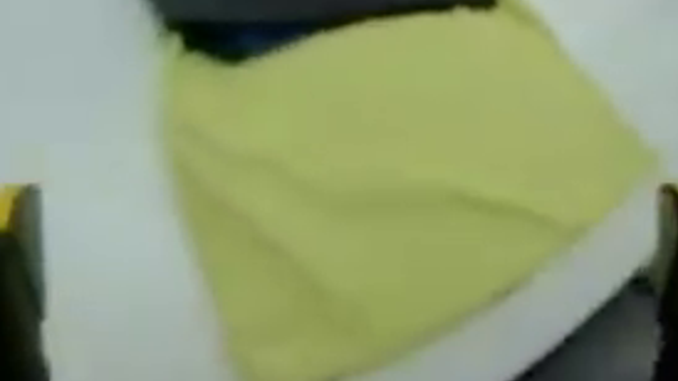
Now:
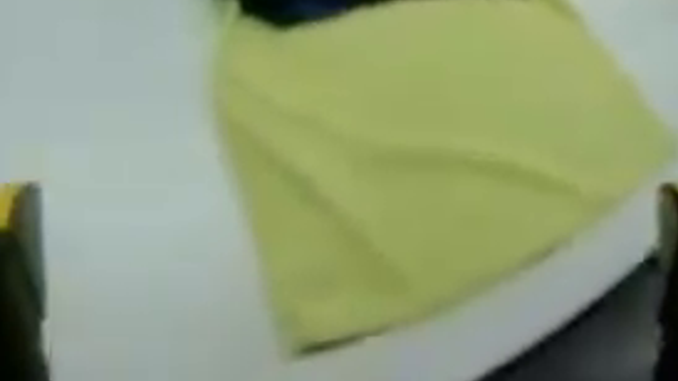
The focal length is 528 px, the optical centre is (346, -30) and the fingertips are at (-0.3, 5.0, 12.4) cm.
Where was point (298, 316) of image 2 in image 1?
[255, 367]
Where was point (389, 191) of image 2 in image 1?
[349, 231]
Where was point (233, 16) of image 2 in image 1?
[177, 53]
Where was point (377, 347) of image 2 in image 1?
out of view
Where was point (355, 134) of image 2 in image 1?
[310, 173]
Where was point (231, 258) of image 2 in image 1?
[186, 306]
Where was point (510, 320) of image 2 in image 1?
[480, 359]
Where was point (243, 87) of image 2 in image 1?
[190, 131]
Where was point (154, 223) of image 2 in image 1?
[105, 274]
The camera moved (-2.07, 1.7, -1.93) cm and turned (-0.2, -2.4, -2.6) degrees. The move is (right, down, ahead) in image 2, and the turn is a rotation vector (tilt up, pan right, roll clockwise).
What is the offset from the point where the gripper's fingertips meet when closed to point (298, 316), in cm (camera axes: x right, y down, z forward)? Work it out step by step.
In image 1: (255, 367)
Lens distortion: too large to triangulate
Depth by eye ≈ 22.9 cm
Right of the camera ≈ -2.4 cm
Down from the camera ≈ 17.9 cm
Offset = (right, down, depth) - fingertips = (-2.4, 17.9, 22.9) - (-0.3, 5.0, 12.4) = (-2.1, 12.9, 10.5) cm
Would the fingertips close on that exact spot? no
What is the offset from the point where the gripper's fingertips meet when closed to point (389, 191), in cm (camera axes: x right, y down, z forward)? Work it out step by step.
In image 1: (349, 231)
Lens distortion: too large to triangulate
Depth by eye ≈ 29.8 cm
Right of the camera ≈ 2.6 cm
Down from the camera ≈ 13.4 cm
Offset = (right, down, depth) - fingertips = (2.6, 13.4, 29.8) - (-0.3, 5.0, 12.4) = (2.9, 8.4, 17.4) cm
Would the fingertips close on that exact spot? no
